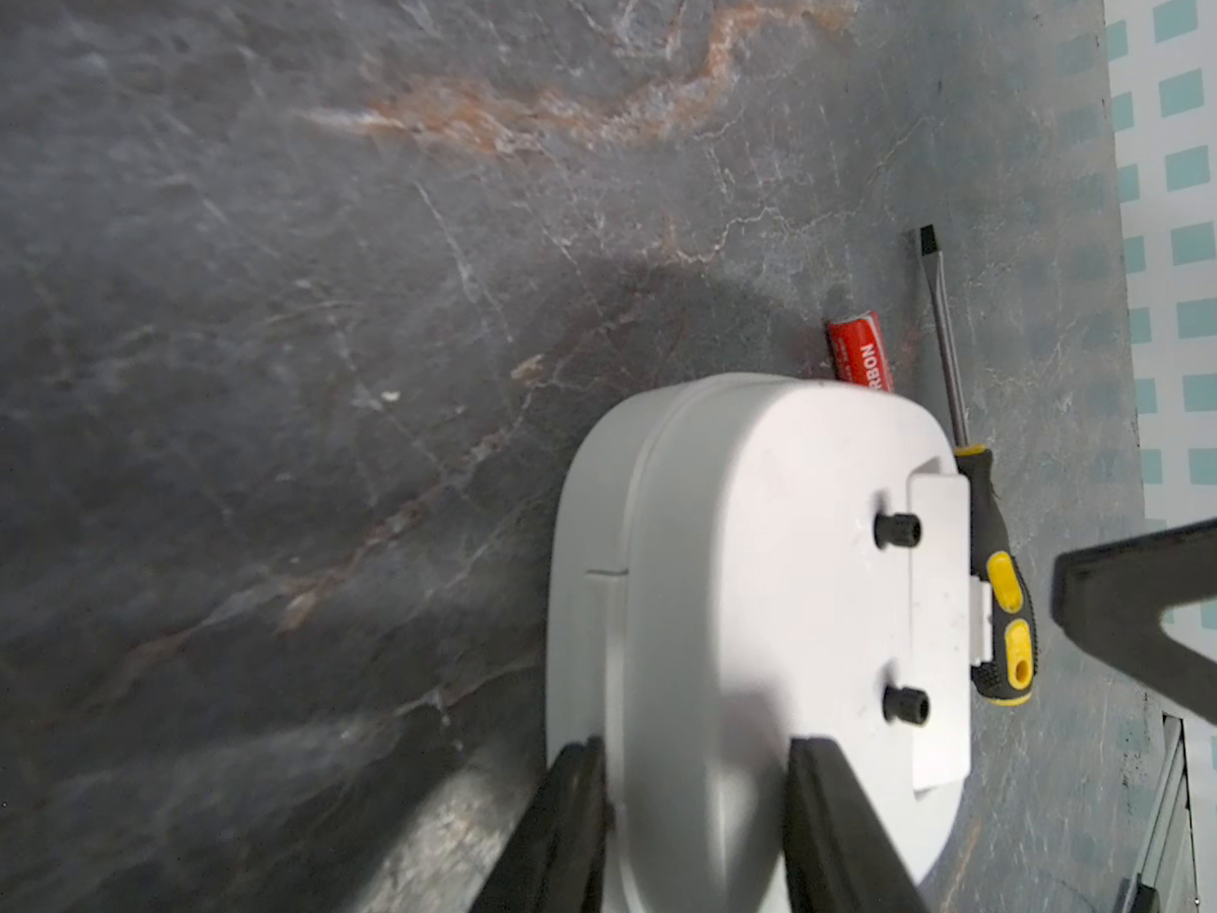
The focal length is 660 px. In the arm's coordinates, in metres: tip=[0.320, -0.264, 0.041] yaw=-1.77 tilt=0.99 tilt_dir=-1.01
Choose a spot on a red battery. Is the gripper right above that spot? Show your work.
Red battery: at (860, 351)
Going straight down, the gripper lands at: (685, 785)
Offset right in the image ≈ 0.089 m
Offset up in the image ≈ 0.078 m
Image right, in the arm's axes = (cos(yaw), sin(yaw)) = (cos(-1.77), sin(-1.77)) = (-0.198, -0.980)
Image up, in the arm's axes = (-sin(yaw), cos(yaw)) = (0.980, -0.198)
Move = offset right × image right + offset up × image up = 0.089 × (-0.198, -0.980) + 0.078 × (0.980, -0.198) = (0.059, -0.103) m
New position = tip + move = (0.320, -0.264) + (0.059, -0.103) = (0.379, -0.367) m
Distance to move = √(0.059² + (-0.103)²) = 0.119 m
Lined up (within 0.02 m)? 0.119 ≥ 0.02, so no
